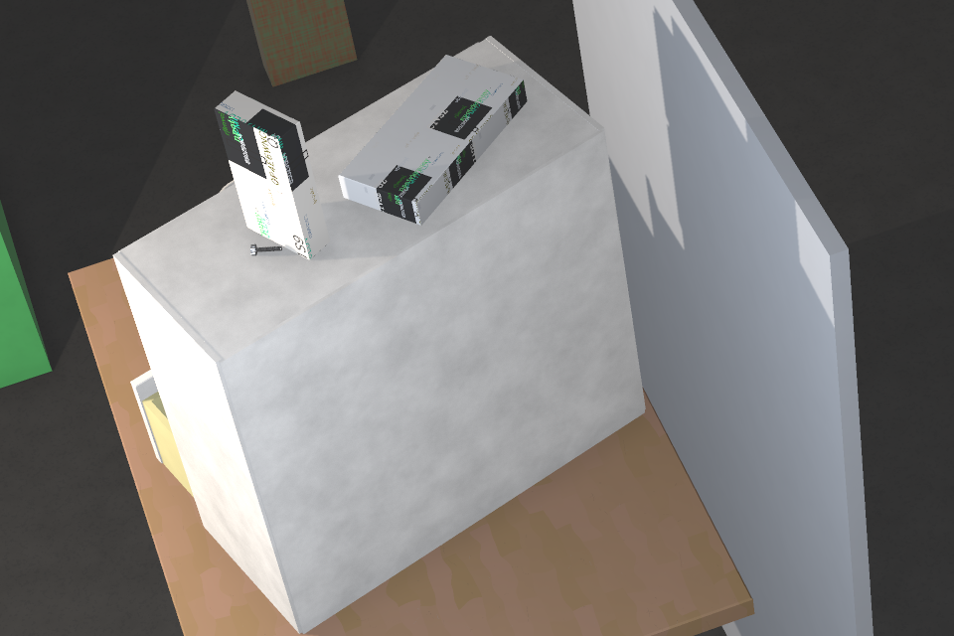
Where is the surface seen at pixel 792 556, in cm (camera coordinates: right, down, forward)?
(37.9, 28.6, 334.5)

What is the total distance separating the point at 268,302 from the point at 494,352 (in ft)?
1.018

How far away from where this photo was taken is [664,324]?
3.658 metres

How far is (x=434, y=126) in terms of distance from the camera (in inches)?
115.46

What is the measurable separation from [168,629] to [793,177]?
65.34 inches

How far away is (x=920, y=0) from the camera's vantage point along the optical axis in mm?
4853

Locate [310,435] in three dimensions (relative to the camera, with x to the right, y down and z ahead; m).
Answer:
(-0.175, 0.124, 2.929)

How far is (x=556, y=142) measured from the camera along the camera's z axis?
9.640ft

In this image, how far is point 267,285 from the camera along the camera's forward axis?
2.852 meters

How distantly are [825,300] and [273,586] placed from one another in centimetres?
72.7

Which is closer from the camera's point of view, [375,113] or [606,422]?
[375,113]

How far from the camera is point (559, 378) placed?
10.268ft

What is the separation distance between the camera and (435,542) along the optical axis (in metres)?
3.160

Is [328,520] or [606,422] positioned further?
[606,422]

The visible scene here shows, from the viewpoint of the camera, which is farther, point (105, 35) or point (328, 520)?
point (105, 35)

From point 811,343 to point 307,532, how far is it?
1.909 feet

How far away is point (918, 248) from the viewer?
14.578 ft

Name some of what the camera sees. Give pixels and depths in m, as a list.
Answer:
- box [272,174]: 2.800 m
